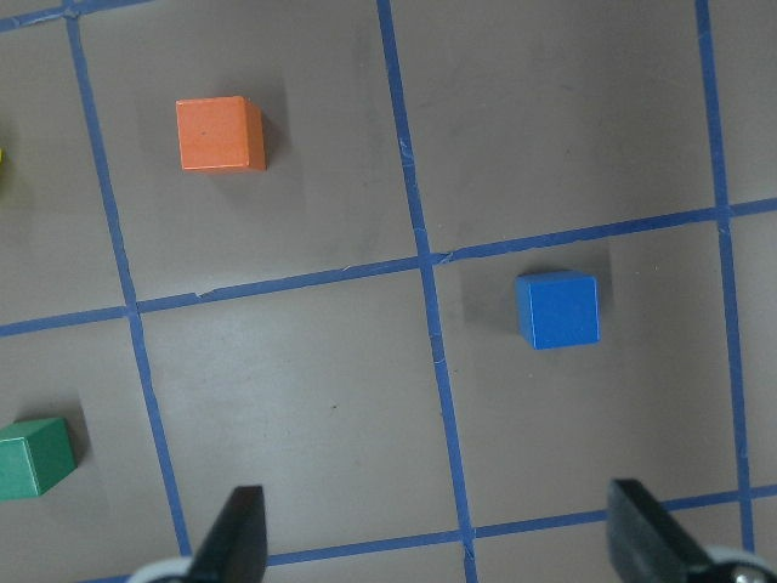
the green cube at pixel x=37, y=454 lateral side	Left
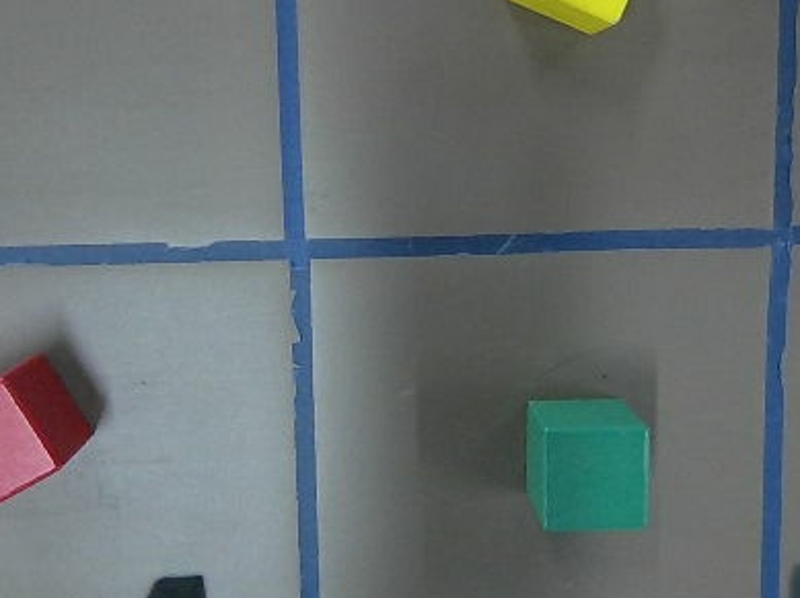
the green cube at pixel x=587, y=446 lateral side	Right
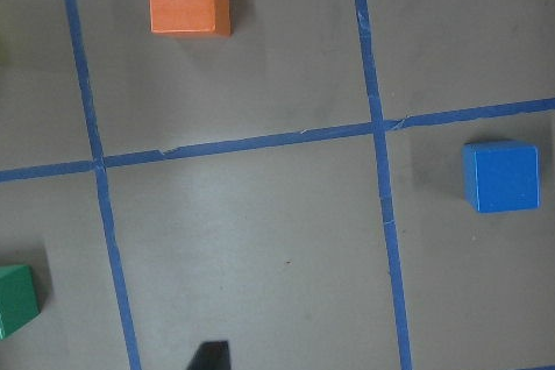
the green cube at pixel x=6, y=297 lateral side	Left
